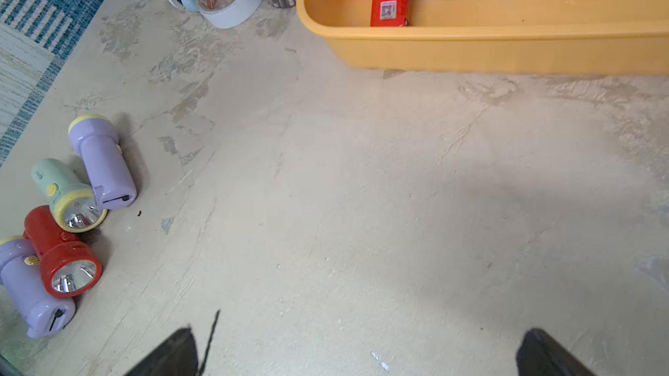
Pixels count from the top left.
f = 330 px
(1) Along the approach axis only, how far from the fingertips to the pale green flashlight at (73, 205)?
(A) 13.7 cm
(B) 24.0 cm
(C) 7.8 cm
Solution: (B)
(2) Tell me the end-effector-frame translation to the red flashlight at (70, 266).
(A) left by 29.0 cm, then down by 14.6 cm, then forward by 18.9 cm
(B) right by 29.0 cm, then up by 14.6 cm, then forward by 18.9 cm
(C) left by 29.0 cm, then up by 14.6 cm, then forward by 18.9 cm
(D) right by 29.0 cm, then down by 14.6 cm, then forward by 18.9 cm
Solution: (A)
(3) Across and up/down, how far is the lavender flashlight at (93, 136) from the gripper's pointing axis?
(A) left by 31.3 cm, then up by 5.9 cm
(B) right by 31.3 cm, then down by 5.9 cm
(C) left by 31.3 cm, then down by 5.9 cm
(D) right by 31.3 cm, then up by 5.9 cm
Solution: (C)
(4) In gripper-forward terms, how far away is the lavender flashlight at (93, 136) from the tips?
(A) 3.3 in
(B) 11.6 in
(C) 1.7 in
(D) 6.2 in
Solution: (B)
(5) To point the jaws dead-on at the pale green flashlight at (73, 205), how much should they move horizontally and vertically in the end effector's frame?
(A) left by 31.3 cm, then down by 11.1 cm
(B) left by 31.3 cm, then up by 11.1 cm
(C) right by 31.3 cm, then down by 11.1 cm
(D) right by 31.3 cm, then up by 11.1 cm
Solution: (A)
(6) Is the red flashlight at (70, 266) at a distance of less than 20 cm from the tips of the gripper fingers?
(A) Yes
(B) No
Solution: (B)
